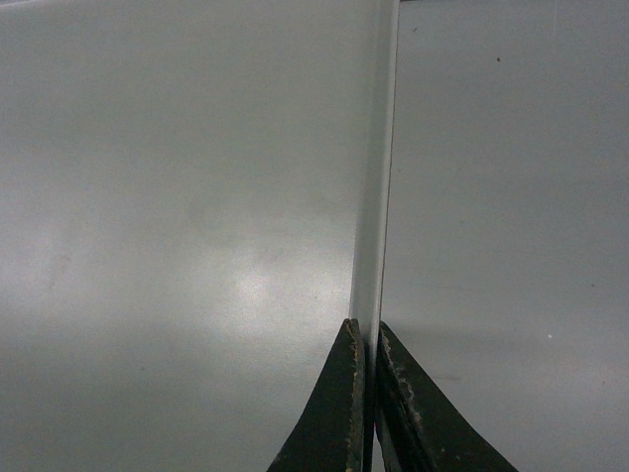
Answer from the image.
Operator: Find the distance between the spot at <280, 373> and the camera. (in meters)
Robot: 0.114
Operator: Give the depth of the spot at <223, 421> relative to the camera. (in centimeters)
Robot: 11.4
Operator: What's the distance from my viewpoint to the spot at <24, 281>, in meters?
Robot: 0.144
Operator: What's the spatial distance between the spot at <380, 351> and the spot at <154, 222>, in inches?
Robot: 3.3
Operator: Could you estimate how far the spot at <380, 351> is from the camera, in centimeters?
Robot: 8.4
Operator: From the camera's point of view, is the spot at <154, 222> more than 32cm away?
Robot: No
